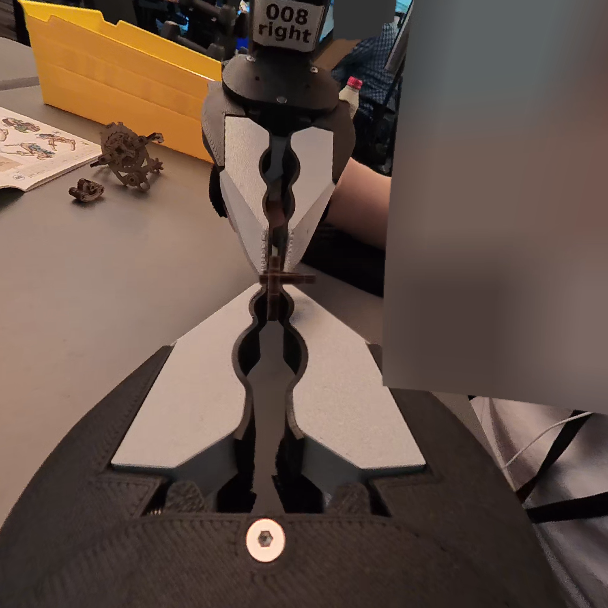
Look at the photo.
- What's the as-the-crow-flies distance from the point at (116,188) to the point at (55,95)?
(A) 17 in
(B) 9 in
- B
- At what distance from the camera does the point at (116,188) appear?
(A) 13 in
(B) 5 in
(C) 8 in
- A
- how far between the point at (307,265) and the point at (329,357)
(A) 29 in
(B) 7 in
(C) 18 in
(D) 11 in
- D
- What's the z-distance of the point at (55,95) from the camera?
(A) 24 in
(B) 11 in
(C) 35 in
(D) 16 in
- D
